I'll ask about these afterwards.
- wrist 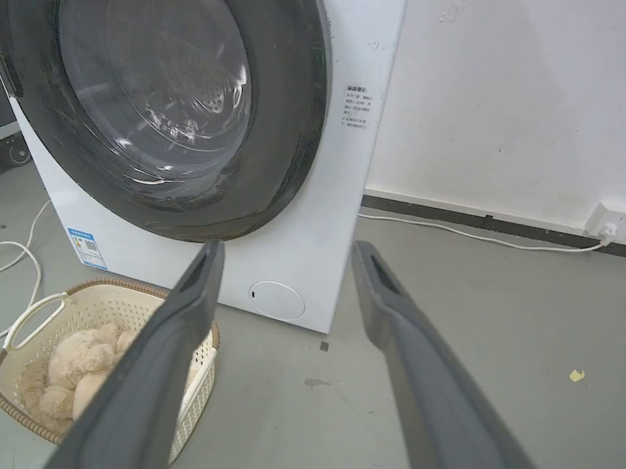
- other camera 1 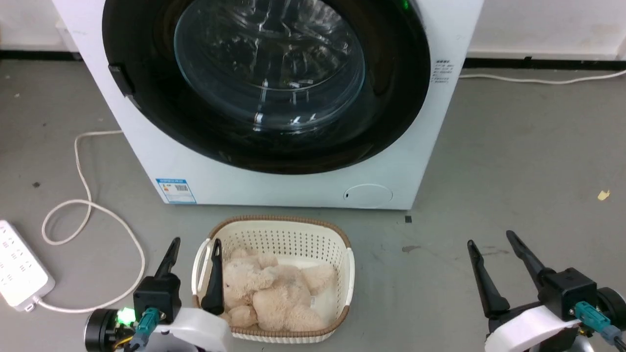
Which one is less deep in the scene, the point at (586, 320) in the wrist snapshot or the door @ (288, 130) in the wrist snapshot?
The door @ (288, 130) in the wrist snapshot
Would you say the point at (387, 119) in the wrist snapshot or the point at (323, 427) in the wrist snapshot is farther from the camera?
The point at (387, 119) in the wrist snapshot
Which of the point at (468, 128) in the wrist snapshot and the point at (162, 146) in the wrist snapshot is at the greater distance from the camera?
The point at (468, 128) in the wrist snapshot
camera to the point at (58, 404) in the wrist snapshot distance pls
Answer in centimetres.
42.1 cm
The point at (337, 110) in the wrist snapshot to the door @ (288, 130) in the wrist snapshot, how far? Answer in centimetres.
6.4 cm
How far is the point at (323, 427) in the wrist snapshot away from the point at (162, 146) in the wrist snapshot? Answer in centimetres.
54.6 cm
